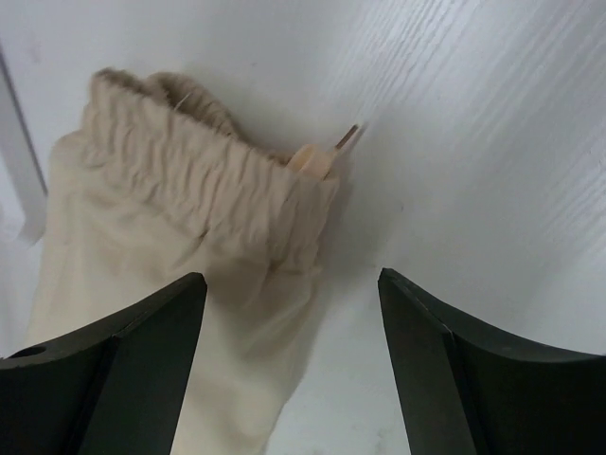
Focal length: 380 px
The z-distance from the camera to pixel 275,430 is 28.8 centimetres.
Between pixel 463,316 and pixel 1,136, the one lying at greater depth is pixel 1,136.
The distance between the lens and pixel 92,166 is 18.0 centimetres.
